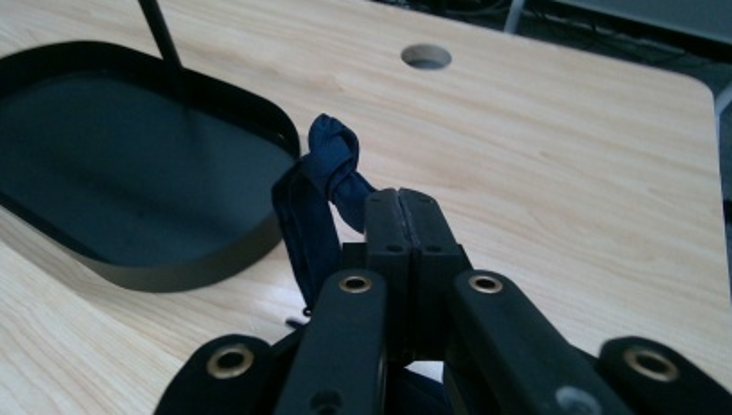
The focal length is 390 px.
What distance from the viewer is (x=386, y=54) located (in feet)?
1.25

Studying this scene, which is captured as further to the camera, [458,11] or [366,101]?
[458,11]

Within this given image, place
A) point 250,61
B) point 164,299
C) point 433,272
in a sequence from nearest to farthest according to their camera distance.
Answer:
point 433,272 < point 164,299 < point 250,61

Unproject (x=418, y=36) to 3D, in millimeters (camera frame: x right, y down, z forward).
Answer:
(55, -177, 404)

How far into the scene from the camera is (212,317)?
0.21 metres

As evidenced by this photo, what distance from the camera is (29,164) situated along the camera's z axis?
281 millimetres

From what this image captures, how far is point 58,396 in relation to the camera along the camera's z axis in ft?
0.61

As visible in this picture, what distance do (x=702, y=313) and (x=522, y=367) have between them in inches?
9.20

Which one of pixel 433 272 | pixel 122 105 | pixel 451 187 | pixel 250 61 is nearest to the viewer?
pixel 433 272

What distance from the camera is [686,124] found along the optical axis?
1.044 feet

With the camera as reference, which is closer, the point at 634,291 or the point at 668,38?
the point at 634,291

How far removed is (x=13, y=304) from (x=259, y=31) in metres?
0.32

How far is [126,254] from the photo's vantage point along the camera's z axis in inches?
9.13

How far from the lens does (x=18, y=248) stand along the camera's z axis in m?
0.24

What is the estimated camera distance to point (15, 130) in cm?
30.4

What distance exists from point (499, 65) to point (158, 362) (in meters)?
0.36

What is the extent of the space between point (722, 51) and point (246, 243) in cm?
206.8

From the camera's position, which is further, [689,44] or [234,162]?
[689,44]

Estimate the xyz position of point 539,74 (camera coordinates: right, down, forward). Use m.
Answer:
(0.162, -0.124, 0.363)

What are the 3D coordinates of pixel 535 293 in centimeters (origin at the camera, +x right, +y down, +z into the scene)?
(9.6, 4.9, 22.1)

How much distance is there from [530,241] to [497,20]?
1757 millimetres

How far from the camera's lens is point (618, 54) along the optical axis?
5.224 feet

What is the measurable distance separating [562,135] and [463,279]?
28.0 cm
